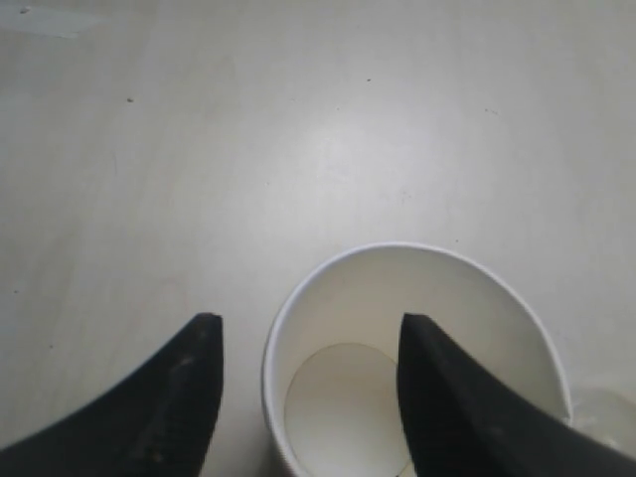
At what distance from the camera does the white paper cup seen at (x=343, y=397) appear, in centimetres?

19

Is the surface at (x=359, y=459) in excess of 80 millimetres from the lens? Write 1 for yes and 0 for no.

1

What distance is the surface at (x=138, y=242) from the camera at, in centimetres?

22

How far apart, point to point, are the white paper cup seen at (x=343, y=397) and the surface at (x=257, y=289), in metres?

0.06

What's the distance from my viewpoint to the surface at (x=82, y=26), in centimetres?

27

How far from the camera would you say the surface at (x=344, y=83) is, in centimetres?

28

